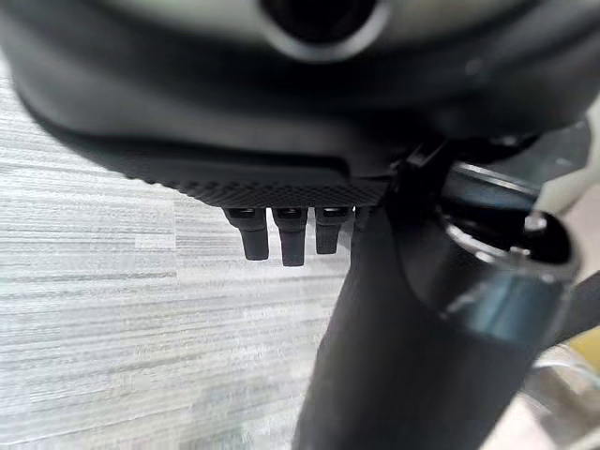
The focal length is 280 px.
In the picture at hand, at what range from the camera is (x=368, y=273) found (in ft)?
0.203

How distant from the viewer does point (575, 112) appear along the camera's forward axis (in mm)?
49

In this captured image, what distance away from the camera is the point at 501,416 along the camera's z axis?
2.42 inches

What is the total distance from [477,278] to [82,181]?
77.0 centimetres

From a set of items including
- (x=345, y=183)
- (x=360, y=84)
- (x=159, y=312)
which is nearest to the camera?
(x=360, y=84)

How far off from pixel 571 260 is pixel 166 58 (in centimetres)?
7.7

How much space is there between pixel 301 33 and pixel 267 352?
0.566 m

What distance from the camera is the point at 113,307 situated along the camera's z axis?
19.89 inches

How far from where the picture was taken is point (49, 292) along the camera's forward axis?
0.491m

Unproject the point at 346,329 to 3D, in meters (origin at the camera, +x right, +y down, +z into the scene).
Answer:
(0.008, 0.022, 0.068)

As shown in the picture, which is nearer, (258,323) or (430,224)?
(430,224)

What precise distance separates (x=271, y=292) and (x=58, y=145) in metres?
0.583

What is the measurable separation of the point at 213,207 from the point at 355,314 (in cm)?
66.4

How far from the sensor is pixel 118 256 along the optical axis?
0.556 meters

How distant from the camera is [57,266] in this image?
517 millimetres

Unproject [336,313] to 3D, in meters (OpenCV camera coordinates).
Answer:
(0.006, 0.020, 0.075)

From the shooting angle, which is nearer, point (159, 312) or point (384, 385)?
point (384, 385)

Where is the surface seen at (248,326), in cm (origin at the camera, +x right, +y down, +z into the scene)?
(-12.5, 17.5, 55.7)

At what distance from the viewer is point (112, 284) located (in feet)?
1.727

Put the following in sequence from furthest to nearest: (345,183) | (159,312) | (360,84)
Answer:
1. (159,312)
2. (345,183)
3. (360,84)

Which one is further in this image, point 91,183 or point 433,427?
point 91,183

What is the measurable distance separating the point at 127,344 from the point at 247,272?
0.240m

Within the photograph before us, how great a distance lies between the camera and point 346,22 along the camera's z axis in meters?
0.041
